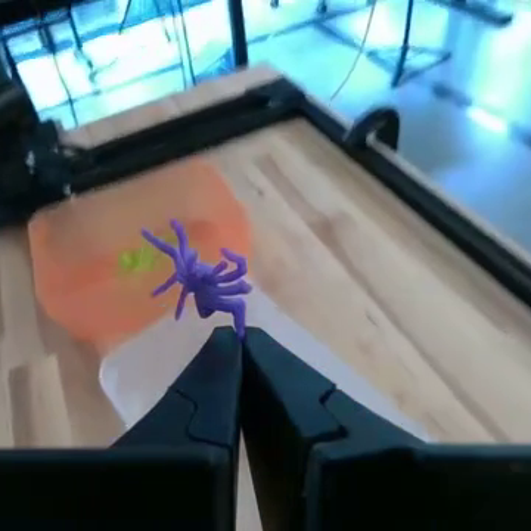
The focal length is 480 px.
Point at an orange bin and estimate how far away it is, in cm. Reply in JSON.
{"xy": [98, 266], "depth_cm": 49.0}
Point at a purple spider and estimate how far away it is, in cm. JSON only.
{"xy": [199, 278], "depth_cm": 13.8}
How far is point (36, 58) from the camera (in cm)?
310.8
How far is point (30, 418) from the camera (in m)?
0.379
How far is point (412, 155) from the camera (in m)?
1.882
